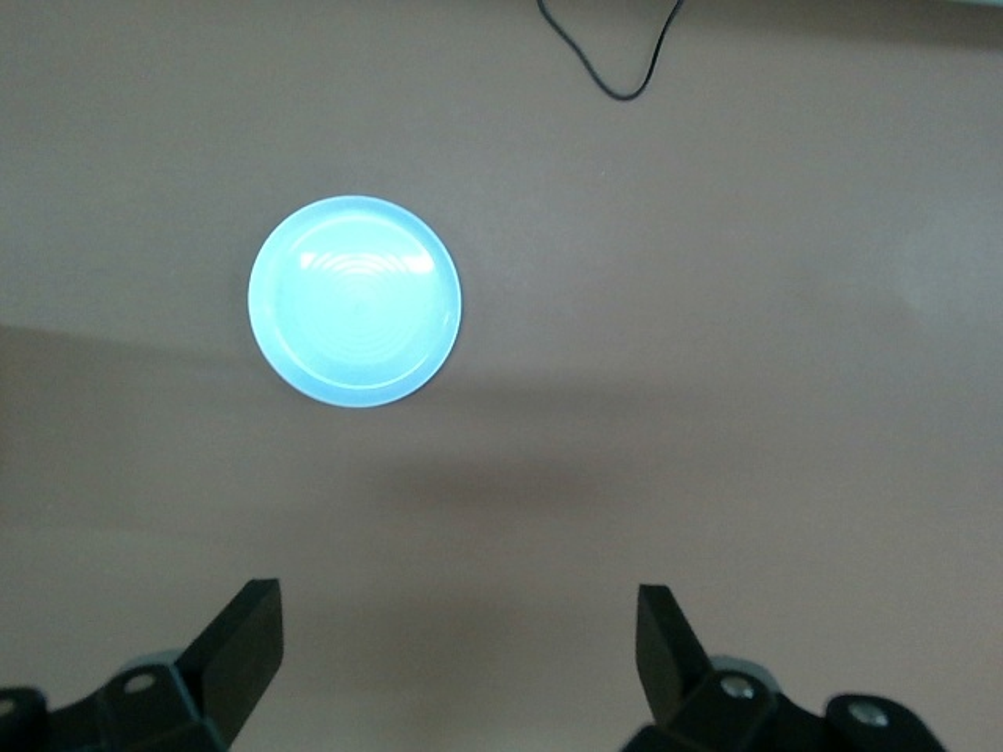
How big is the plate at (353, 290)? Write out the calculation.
Real span ≈ 18.6 cm
Edge pixels: (248, 301), (459, 301)
Apparent span = 459 - 248 = 211 px
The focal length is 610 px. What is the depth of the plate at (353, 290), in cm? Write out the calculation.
Distance = focal length × real span / apparent span = 610 × 18.6 / 211 = 53.8 cm
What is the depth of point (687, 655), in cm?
11.5
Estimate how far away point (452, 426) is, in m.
0.577
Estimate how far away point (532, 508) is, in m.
0.593
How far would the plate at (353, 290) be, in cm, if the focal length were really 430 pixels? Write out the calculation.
Distance = focal length × real span / apparent span = 430 × 18.6 / 211 = 37.9 cm
